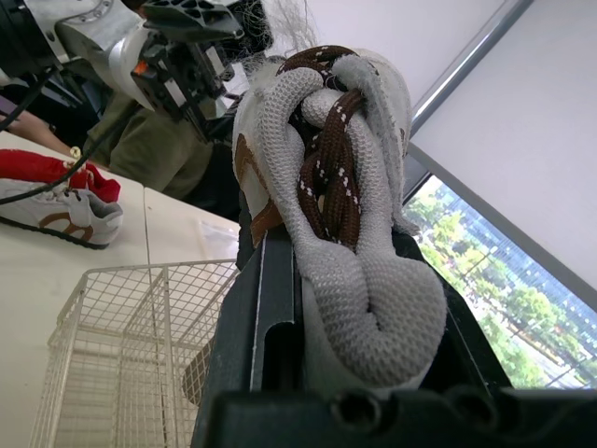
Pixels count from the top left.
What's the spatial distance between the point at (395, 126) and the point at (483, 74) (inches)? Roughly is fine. Around 41 inches.
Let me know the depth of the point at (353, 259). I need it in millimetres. Around 64 millimetres.
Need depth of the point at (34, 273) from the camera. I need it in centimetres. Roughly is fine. Around 41 centimetres.
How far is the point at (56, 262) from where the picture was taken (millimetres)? Around 437 millimetres.
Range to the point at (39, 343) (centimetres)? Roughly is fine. Around 35 centimetres.
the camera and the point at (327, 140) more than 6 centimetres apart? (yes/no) Yes.
